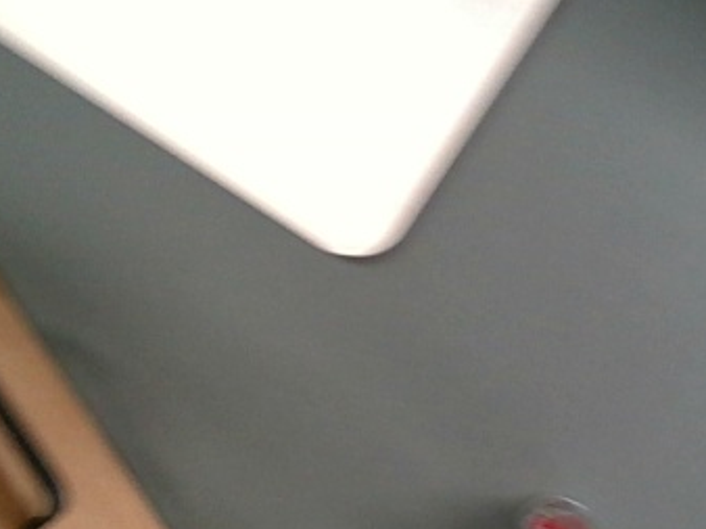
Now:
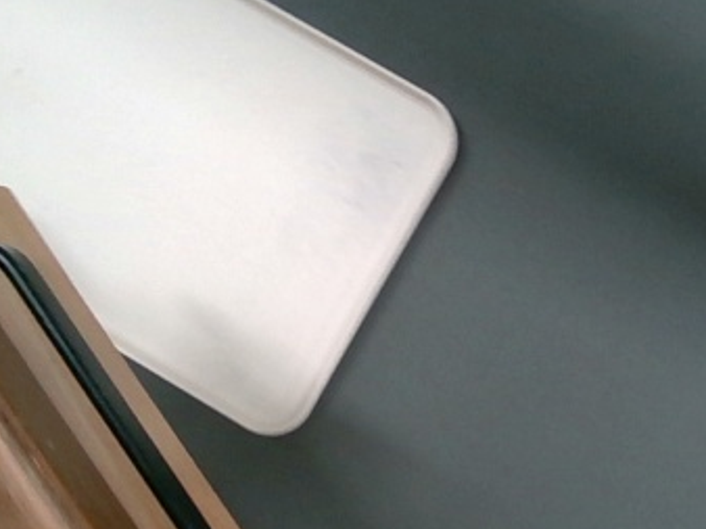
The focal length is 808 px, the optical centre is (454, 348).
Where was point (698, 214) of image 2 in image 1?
out of view
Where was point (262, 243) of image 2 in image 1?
[354, 45]
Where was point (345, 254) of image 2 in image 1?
[446, 63]
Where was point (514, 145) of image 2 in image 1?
out of view
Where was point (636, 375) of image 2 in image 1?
out of view
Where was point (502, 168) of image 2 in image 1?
out of view
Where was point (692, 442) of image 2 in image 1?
out of view
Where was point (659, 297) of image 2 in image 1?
out of view
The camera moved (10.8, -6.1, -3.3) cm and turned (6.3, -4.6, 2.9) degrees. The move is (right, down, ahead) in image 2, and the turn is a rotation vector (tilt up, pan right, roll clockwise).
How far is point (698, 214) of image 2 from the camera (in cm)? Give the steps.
Match in image 1: out of view, so can't triangulate
Depth ≈ 55.6 cm
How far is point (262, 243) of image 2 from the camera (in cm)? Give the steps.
Match in image 1: (354, 45)
Lens distortion: small
With the camera's turn undone = (354, 45) rotated by (-6.3, 4.6, -2.9) degrees = (409, 148)
Disparity in x = 409 - 262 = 147 px
Pixels from centre = 409 - 454 = -45 px
Depth = (focal length × move right - pixels from centre × move ahead) / disparity = (808 × 10.8 - (-45) × (-3.3)) / 147 = (8726.4 - 148.5) / 147 = 8577.9 / 147 = 58.4 cm
